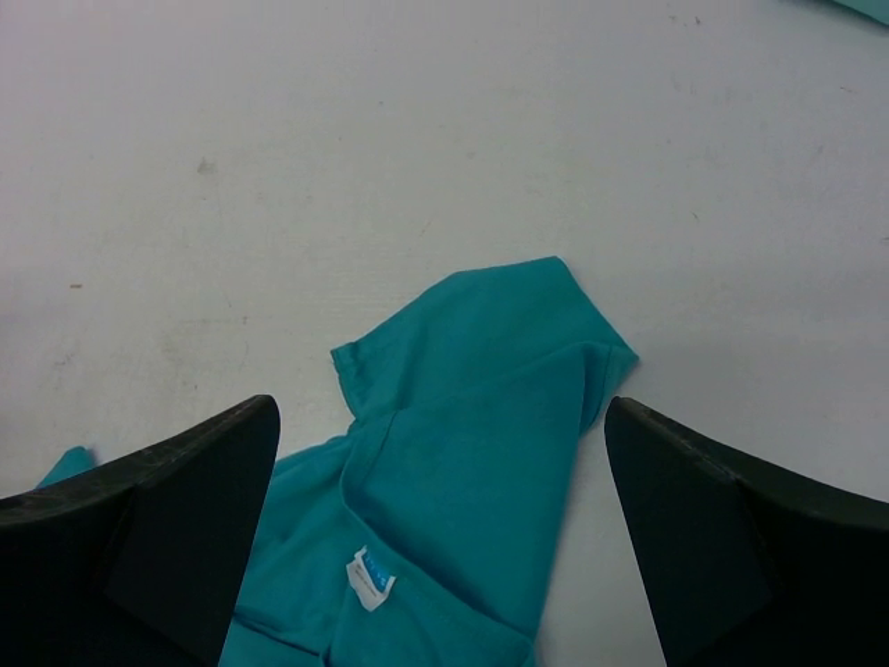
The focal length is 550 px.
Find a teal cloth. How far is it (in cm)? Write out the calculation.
Position in the image: (474, 392)
Edge pixels: (328, 442), (561, 520)
Size in the image = sqrt((561 - 328)**2 + (520 - 442)**2) = 246 px
Real size ~ 13.6 cm
Depth = focal length * real size / size in the image = 550 * 13.6 / 246 = 30.4 cm
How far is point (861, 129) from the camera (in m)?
0.32
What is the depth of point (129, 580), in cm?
8.1
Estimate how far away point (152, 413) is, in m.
0.35
